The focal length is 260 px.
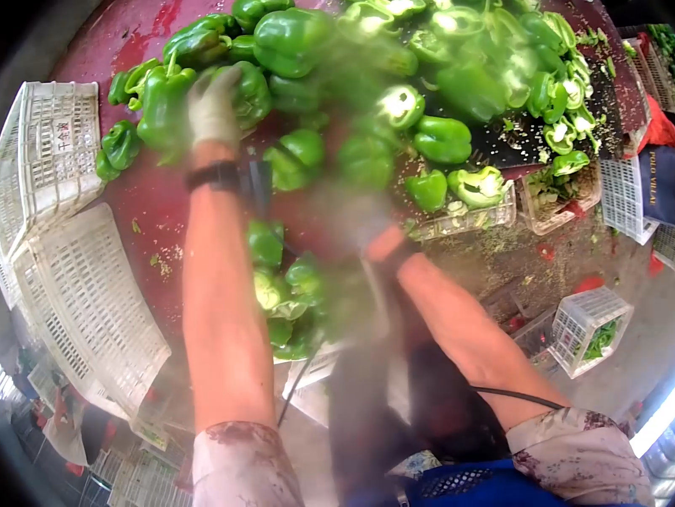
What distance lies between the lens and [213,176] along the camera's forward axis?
223 mm

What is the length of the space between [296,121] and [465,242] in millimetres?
687

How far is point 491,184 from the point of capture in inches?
15.31

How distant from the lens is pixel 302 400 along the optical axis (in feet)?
2.457

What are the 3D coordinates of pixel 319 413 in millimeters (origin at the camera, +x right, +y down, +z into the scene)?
(-68, 524, 740)

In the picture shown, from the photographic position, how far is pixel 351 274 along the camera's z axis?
580 mm

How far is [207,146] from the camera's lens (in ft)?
0.740

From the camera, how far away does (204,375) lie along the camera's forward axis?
14.7 cm

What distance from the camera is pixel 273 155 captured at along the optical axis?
359mm

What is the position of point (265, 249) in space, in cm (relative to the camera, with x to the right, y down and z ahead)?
(-13.3, -0.8, 46.9)

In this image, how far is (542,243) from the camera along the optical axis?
809 mm

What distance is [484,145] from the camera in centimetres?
40.0

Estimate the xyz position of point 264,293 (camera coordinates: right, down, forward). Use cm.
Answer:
(-14.3, 7.7, 48.9)
